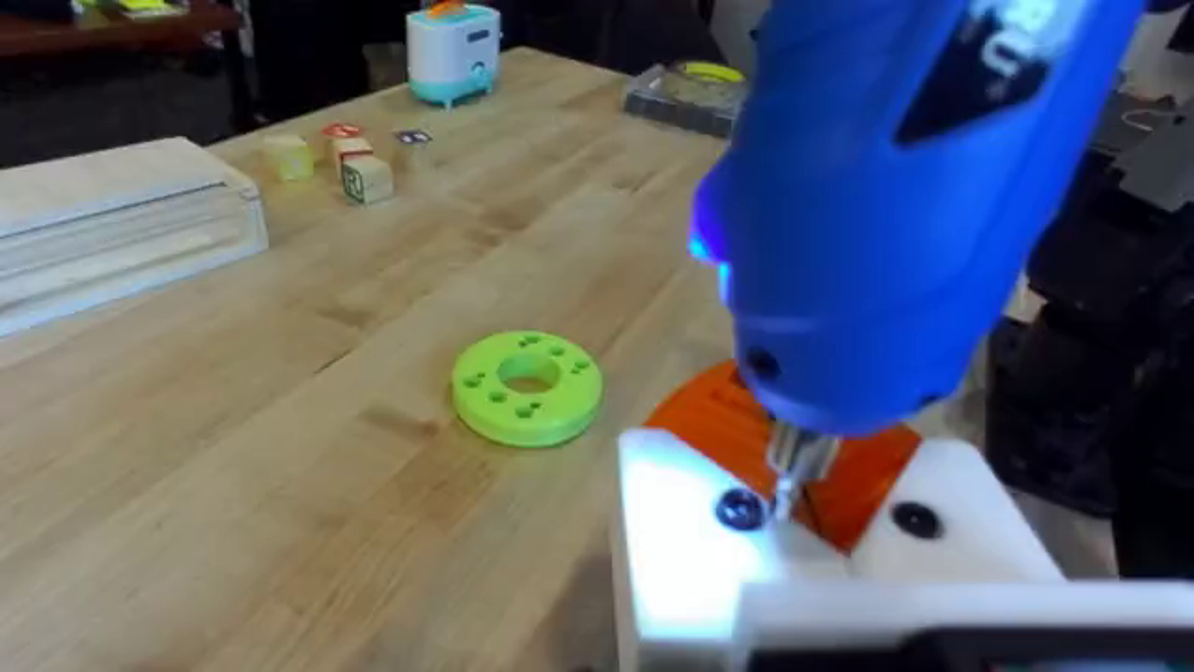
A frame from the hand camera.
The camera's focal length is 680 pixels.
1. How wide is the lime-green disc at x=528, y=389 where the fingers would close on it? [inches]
About 3.4 inches
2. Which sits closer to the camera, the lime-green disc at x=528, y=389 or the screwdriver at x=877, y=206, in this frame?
The screwdriver
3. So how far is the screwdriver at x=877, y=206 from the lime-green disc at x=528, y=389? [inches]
About 13.5 inches
